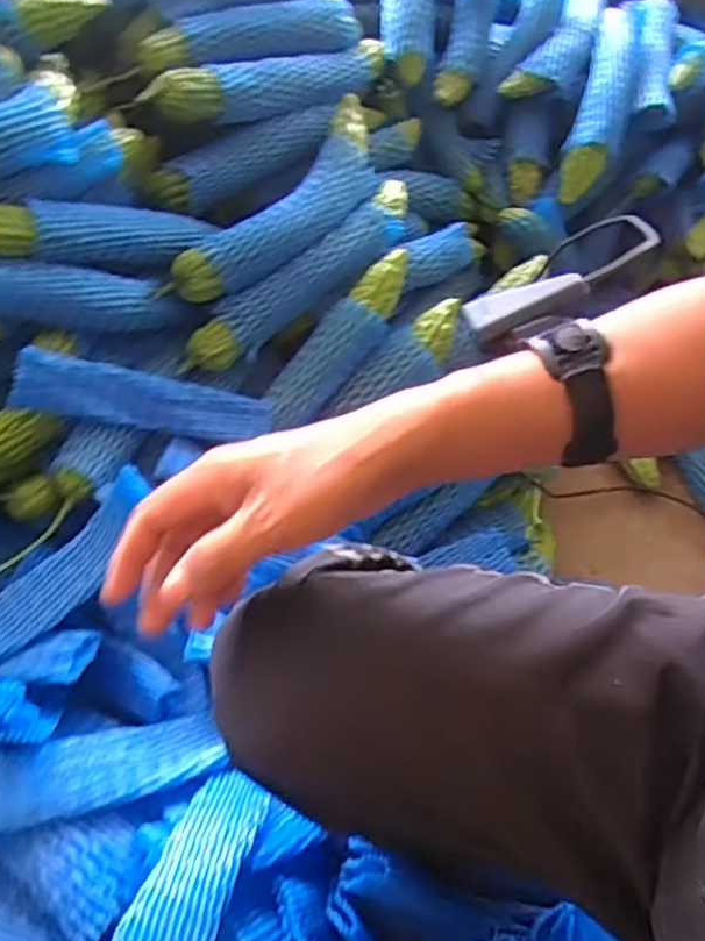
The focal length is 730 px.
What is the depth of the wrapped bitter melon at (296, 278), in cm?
78.2
